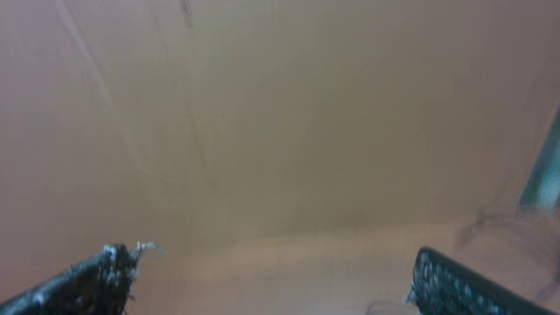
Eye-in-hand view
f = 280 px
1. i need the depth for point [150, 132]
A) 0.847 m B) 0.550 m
B
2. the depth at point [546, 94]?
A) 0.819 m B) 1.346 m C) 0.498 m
C
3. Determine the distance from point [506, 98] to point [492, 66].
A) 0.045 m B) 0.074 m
B
